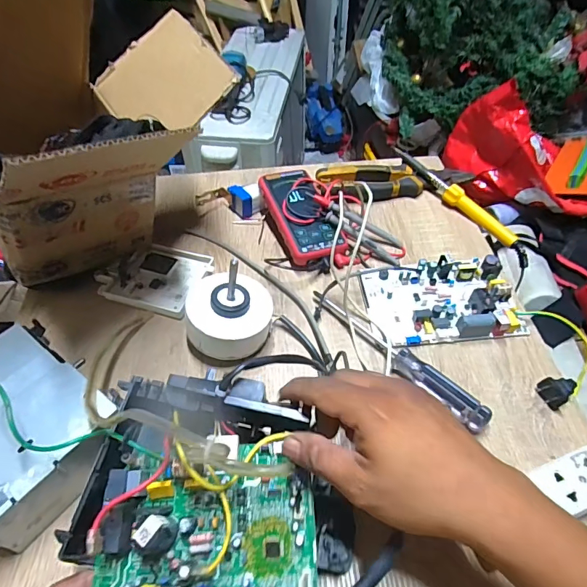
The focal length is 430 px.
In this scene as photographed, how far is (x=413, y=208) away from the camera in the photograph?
61.3cm

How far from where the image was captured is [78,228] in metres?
0.45

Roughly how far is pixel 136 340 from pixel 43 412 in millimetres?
133

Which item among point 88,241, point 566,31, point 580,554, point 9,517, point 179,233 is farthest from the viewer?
point 566,31

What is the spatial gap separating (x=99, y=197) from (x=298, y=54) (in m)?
1.19

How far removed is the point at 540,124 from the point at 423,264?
31.89 inches

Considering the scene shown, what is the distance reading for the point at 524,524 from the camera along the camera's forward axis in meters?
0.23

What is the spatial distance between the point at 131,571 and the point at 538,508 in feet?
0.89

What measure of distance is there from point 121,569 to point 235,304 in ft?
0.78

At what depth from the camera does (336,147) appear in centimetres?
187.1

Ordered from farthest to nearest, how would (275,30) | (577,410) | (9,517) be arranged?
(275,30) → (577,410) → (9,517)

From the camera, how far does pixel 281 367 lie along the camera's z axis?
0.46 m

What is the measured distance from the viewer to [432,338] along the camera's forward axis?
1.539 feet

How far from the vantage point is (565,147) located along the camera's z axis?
41.28 inches

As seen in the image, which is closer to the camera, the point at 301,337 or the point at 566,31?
the point at 301,337

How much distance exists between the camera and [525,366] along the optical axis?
44.9cm

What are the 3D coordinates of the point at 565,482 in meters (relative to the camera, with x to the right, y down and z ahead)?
(0.230, 0.160, 0.360)

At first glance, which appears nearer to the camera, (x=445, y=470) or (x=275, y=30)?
(x=445, y=470)

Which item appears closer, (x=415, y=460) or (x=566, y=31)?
(x=415, y=460)

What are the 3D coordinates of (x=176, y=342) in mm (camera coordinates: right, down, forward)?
(-131, 55, 480)

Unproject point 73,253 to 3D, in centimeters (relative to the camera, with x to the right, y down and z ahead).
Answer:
(-24.7, -4.5, 48.0)

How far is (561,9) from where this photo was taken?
1.04 metres

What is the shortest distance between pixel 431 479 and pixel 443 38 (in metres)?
1.09
